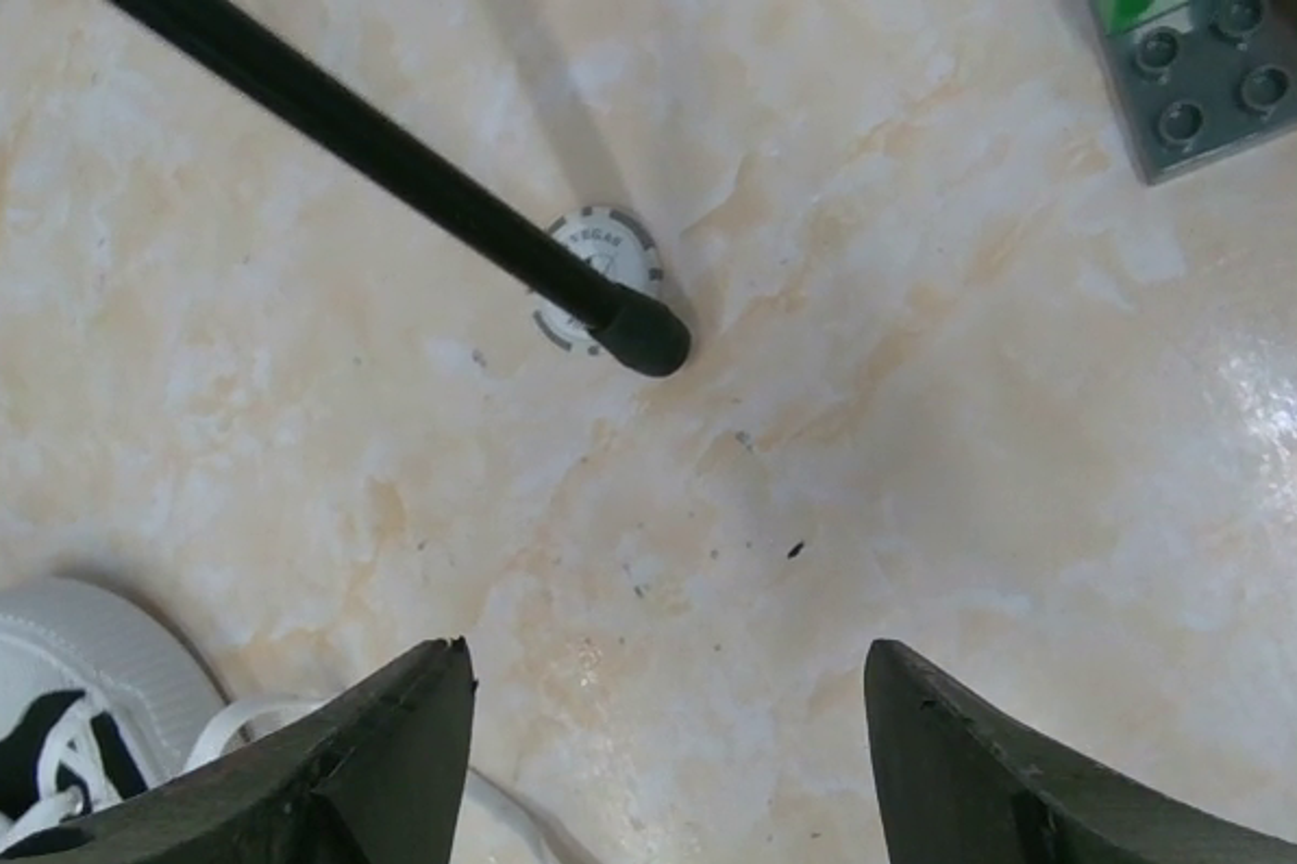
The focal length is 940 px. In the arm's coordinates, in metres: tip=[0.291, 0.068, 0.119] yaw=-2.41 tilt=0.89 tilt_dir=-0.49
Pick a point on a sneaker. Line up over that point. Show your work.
Sneaker: at (79, 712)
Spot straight below the gripper: (821, 589)
Gap right in the image ≈ -0.227 m
Gap up in the image ≈ -0.046 m
Image right, in the arm's axes = (cos(yaw), sin(yaw)) = (cos(-2.41), sin(-2.41)) = (-0.744, -0.668)
Image up, in the arm's axes = (-sin(yaw), cos(yaw)) = (0.668, -0.744)
Move = gap right · image right + gap up · image up = -0.227 · (-0.744, -0.668) + (-0.046) · (0.668, -0.744) = (0.138, 0.186) m
Goal = tip + move = (0.291, 0.068) + (0.138, 0.186) = (0.429, 0.254) m
Distance to move = √(0.138² + 0.186²) = 0.232 m
Lined up before the move (within 0.02 m)? 0.232 ≥ 0.02, so no
